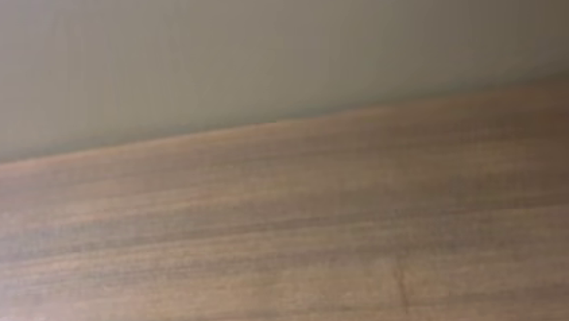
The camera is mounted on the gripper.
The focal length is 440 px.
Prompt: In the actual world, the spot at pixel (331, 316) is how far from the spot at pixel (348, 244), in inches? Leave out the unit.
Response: 3.1

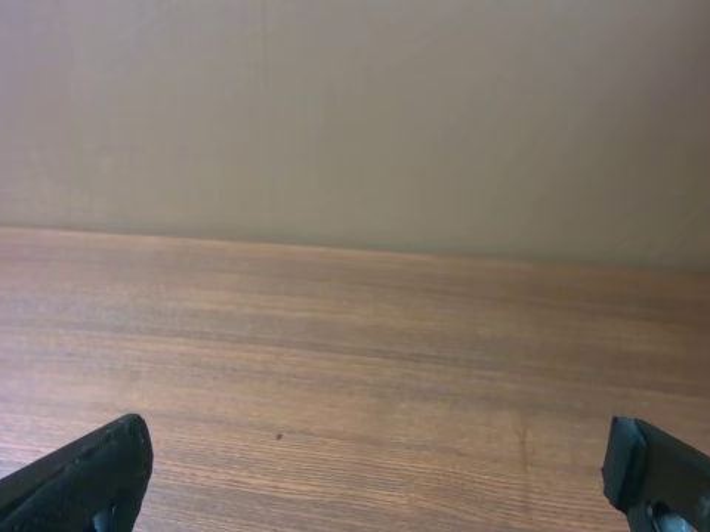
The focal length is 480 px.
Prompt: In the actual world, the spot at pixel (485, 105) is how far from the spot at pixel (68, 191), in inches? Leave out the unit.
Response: 22.8

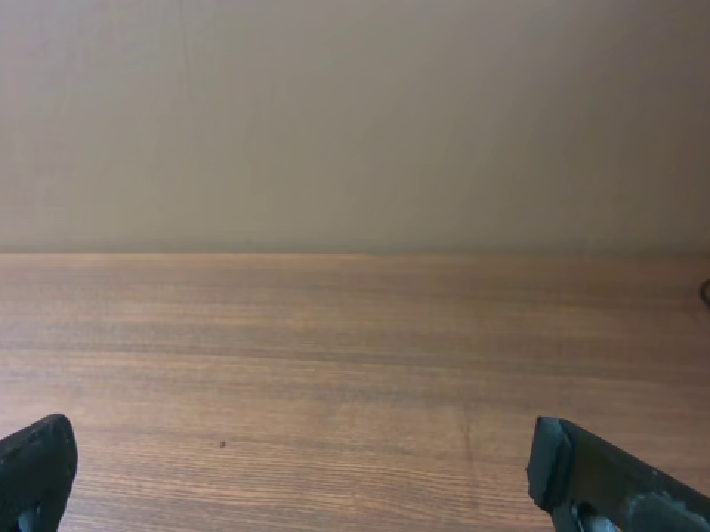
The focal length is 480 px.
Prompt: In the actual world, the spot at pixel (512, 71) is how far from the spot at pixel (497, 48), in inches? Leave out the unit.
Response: 1.2

